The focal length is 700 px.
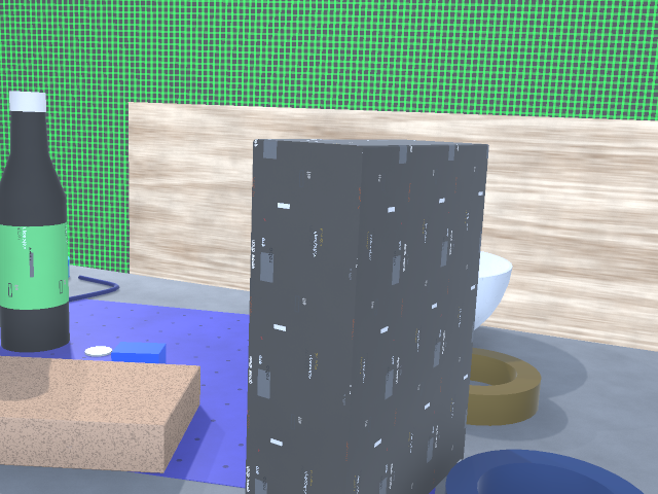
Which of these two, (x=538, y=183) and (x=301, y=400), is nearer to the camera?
(x=301, y=400)

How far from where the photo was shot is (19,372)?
0.50 m

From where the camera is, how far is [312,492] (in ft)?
1.10

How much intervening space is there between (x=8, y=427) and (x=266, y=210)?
0.23 m

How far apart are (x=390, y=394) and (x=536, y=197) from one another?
26.57 inches

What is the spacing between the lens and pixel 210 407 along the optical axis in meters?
0.53

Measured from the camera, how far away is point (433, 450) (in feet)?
1.35

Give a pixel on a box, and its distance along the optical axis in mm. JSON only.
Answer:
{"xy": [361, 313], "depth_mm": 315}

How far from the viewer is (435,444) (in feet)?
1.36

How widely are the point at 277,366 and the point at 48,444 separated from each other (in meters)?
0.18

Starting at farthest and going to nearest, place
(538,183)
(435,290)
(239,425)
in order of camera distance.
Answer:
(538,183), (239,425), (435,290)

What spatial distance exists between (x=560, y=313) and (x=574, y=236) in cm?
11.0

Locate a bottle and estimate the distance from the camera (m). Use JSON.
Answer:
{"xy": [32, 236], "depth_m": 0.613}

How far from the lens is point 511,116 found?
0.96 metres

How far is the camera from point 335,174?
0.30 meters

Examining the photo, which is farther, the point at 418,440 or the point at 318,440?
the point at 418,440

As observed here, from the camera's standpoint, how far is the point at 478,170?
41.6 centimetres

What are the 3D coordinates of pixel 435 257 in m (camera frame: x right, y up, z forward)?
(0.058, -0.006, 0.378)

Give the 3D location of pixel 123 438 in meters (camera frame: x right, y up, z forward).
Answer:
(-0.125, -0.117, 0.424)
